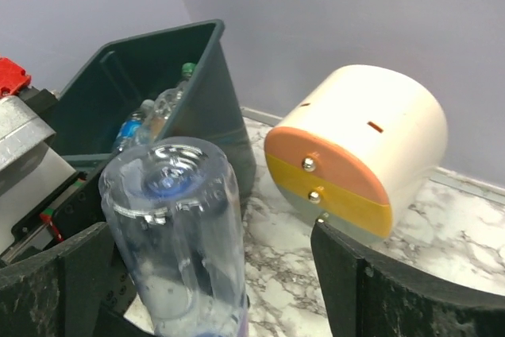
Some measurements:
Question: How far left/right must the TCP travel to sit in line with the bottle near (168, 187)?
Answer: Left: 1.6 centimetres.

